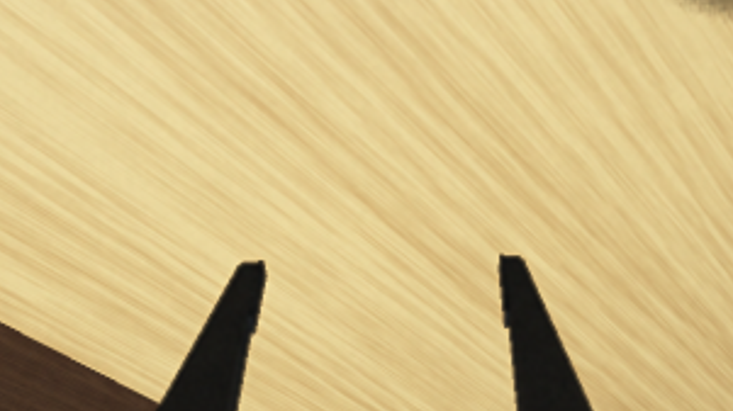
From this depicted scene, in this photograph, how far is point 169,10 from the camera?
12.38 inches

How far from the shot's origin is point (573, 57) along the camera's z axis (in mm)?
320

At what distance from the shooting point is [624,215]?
0.379 m

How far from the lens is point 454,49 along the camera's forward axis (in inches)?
12.60

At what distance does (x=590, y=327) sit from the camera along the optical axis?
438 mm

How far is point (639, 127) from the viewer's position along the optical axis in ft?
1.124

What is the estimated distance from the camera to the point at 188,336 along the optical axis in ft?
1.479

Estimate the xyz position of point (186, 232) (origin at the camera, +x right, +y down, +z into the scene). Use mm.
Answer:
(-84, 13, 396)

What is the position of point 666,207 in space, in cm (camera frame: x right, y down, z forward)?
(14.6, 0.1, 37.5)

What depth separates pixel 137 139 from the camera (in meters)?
0.358

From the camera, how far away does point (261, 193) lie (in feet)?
1.237
